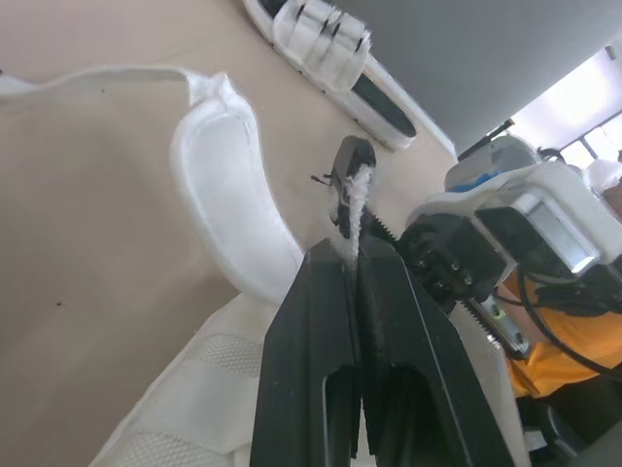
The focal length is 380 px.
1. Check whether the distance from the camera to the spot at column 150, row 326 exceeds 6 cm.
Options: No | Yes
Yes
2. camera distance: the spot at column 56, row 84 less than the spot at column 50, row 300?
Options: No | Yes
No
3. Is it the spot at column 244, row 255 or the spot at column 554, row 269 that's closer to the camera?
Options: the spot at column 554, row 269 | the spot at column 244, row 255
the spot at column 244, row 255
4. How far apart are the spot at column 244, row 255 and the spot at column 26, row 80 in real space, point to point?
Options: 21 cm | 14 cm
14 cm
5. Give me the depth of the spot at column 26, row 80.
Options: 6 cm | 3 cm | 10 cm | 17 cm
17 cm
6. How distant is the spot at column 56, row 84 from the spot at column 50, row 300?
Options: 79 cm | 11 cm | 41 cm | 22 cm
11 cm
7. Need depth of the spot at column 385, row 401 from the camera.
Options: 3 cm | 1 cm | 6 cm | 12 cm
6 cm
